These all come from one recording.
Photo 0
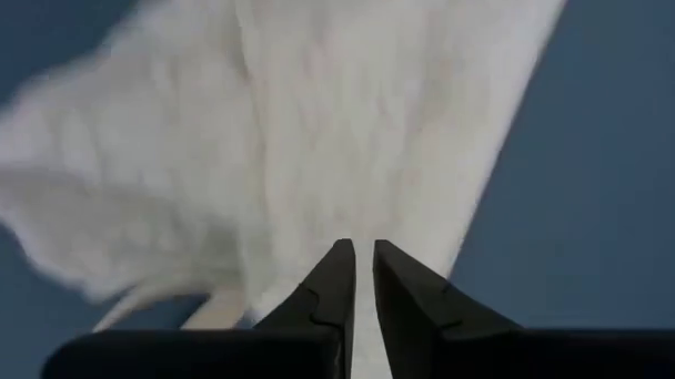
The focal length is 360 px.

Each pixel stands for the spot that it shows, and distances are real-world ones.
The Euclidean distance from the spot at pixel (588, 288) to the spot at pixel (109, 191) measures 13.4 in.
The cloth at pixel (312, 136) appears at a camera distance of 8.7 in.
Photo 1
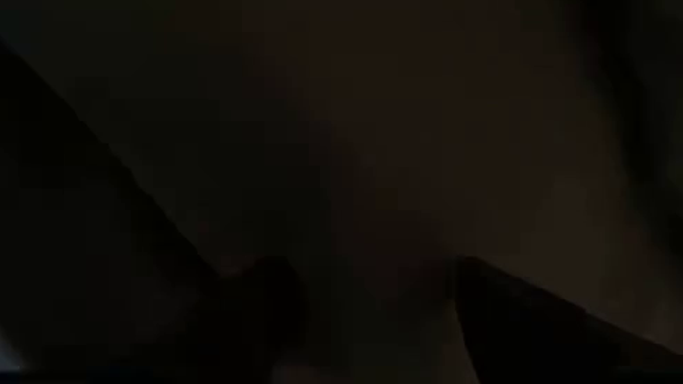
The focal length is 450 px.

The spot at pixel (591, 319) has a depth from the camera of 2.8 in.
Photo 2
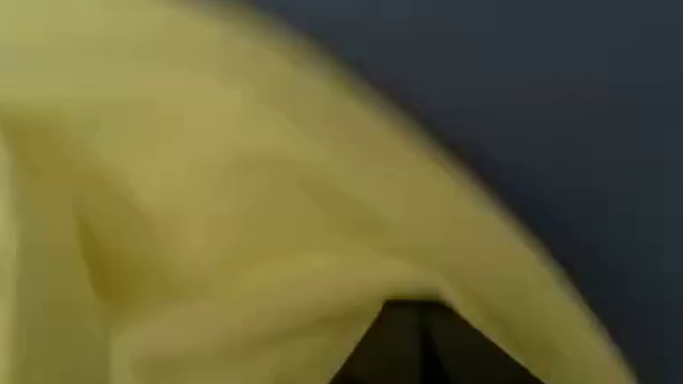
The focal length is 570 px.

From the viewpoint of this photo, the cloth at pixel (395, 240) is 4.3 in away.
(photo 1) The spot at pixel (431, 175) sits 4.6 in from the camera.
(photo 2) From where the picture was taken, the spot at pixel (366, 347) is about 3.2 in away.
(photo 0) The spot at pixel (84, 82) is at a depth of 7.6 in.
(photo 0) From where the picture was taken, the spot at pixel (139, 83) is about 7.8 in away.
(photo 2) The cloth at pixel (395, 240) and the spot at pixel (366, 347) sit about 1.3 in from each other.
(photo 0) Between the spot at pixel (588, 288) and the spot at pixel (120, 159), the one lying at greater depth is the spot at pixel (588, 288).
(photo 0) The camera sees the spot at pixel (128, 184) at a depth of 7.9 in.
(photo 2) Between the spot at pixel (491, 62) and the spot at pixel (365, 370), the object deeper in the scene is the spot at pixel (491, 62).
